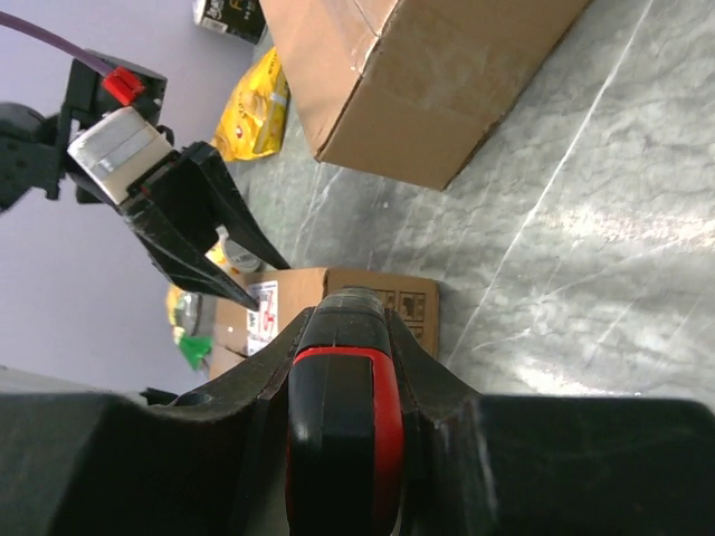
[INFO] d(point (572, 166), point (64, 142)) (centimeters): 37.3
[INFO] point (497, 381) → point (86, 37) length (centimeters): 81.1
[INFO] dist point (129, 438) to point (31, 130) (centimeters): 40.7
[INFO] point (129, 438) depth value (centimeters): 3.8
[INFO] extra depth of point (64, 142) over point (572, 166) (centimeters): 11.2
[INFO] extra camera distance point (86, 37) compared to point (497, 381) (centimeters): 43.3
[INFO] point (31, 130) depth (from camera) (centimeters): 34.2
